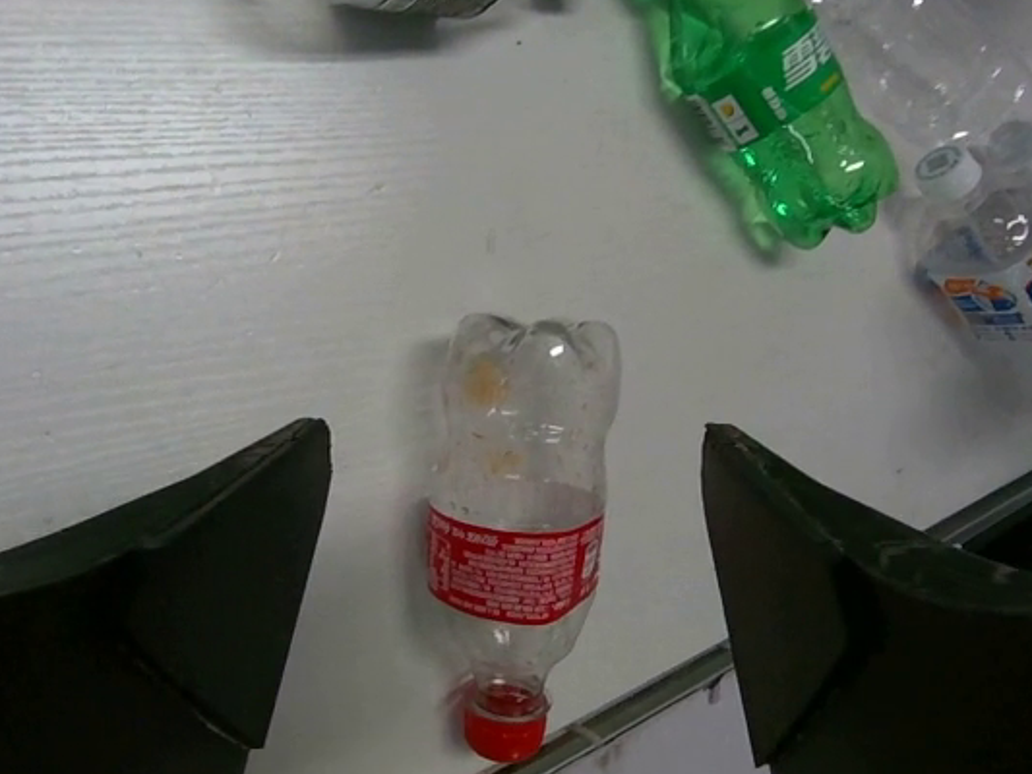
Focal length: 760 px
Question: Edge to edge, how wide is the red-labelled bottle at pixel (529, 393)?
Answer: 0.06 meters

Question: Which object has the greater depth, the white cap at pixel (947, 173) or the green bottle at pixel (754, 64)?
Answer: The white cap

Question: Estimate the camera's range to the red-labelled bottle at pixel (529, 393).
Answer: 0.24 meters

